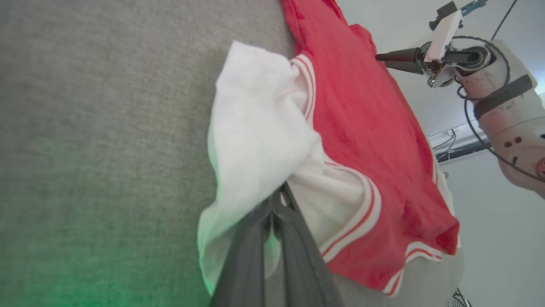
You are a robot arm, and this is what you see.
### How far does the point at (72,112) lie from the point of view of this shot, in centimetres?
It's 6.8 cm away.

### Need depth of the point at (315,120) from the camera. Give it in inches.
Around 5.7 in.

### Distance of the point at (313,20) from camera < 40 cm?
yes

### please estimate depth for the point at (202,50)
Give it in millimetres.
106 mm from the camera.

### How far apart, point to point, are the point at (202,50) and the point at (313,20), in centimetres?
Around 11.5 cm.

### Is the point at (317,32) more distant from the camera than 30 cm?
no

